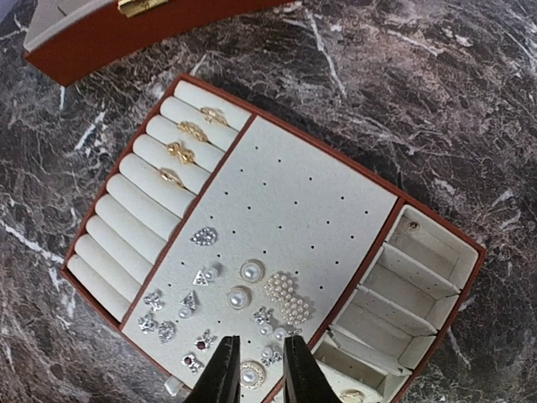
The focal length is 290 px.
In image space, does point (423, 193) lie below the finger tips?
no

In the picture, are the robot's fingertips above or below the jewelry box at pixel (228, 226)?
below

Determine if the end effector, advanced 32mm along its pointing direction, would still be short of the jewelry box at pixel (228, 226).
yes

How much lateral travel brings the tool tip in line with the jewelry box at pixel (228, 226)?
left 1.7cm

